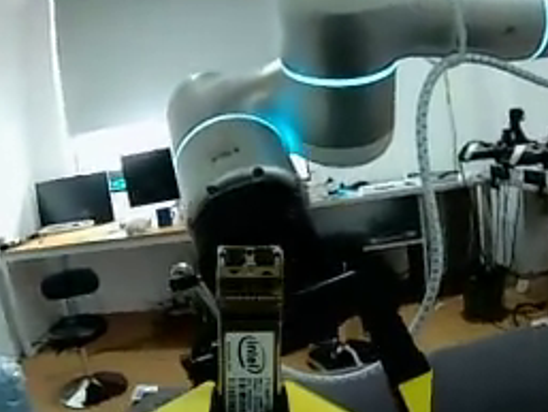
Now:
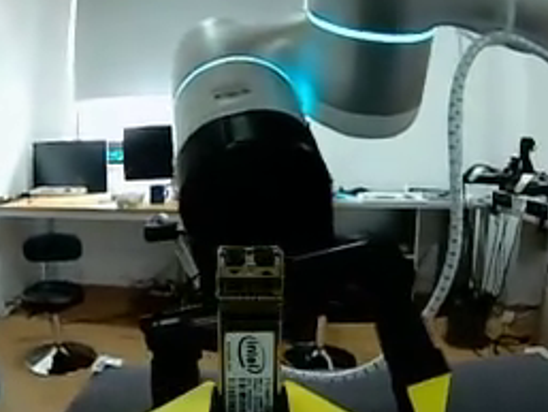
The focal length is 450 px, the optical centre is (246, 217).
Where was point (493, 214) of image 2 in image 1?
[493, 188]
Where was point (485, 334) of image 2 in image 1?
[502, 305]
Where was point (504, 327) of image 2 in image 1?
[520, 296]
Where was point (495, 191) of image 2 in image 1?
[492, 164]
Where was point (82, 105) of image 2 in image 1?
[77, 140]
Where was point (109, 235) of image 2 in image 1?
[124, 264]
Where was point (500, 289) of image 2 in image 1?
[510, 259]
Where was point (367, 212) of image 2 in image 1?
[370, 204]
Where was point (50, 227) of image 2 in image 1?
[64, 264]
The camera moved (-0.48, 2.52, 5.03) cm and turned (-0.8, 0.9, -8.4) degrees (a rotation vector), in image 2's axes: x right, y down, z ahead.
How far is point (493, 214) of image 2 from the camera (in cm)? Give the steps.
Same point in image 1: (493, 188)
Lens distortion: too large to triangulate
Depth by eye ~ 226.1 cm
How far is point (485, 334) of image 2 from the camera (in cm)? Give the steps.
Same point in image 1: (502, 305)
Lens distortion: too large to triangulate
Depth by eye ~ 215.7 cm
